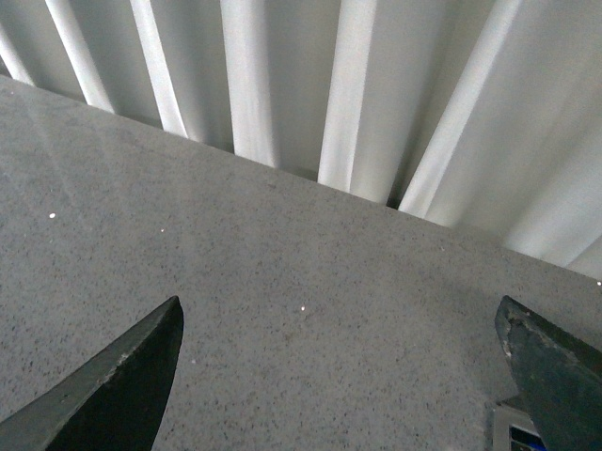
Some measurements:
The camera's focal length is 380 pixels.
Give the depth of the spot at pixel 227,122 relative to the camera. 60.1 cm.
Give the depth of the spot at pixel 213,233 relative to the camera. 48.6 cm.
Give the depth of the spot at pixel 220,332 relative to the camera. 38.6 cm.
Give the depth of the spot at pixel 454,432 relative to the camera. 33.6 cm.
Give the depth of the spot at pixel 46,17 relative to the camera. 58.6 cm.
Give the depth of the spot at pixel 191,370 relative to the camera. 35.5 cm.
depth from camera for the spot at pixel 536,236 48.7 cm.
